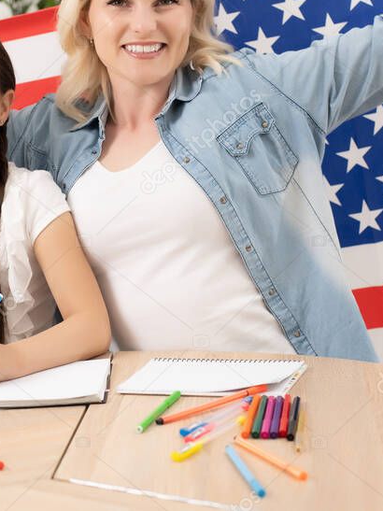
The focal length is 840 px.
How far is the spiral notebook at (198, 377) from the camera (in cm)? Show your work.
Opposite edges: (115, 390), (305, 364)
Real size across the view ≈ 26.3 cm
Size in the image = sqrt((305 - 115)^2 + (390 - 364)^2) = 192 px
Depth = focal length * real size / size in the image = 840 * 26.3 / 192 = 115.1 cm
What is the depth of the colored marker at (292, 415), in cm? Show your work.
Opposite edges: (296, 396), (290, 441)
Real size across the view ≈ 5.2 cm
Size in the image = sqrt((296 - 290)^2 + (441 - 396)^2) = 45 px
Depth = focal length * real size / size in the image = 840 * 5.2 / 45 = 97.1 cm
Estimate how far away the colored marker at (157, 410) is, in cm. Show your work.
Opposite edges: (138, 431), (179, 391)
Real size across the view ≈ 7.0 cm
Size in the image = sqrt((179 - 138)^2 + (431 - 391)^2) = 57 px
Depth = focal length * real size / size in the image = 840 * 7.0 / 57 = 103.2 cm
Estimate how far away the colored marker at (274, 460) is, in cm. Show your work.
Opposite edges: (234, 440), (307, 479)
Real size across the view ≈ 8.8 cm
Size in the image = sqrt((307 - 234)^2 + (479 - 440)^2) = 83 px
Depth = focal length * real size / size in the image = 840 * 8.8 / 83 = 89.1 cm
